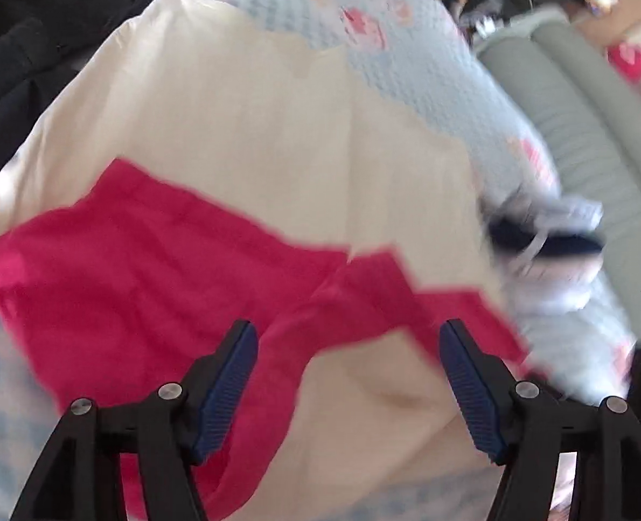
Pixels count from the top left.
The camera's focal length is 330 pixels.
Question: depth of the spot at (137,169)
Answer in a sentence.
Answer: It's about 17.7 centimetres away.

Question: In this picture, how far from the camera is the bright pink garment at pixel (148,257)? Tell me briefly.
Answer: Roughly 16.7 centimetres from the viewpoint.

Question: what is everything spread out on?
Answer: it's laid out on a light blue patterned cover with some pink designs on it, which looks like bedding.

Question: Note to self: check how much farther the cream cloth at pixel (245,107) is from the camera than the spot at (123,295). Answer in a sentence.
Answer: That's about 11.5 centimetres.

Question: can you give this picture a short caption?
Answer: robot grippers over a pile of fabric

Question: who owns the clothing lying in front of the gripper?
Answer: i can't tell who owns it from the photo.

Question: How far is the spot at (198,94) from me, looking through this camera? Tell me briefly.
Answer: Around 23.7 centimetres.

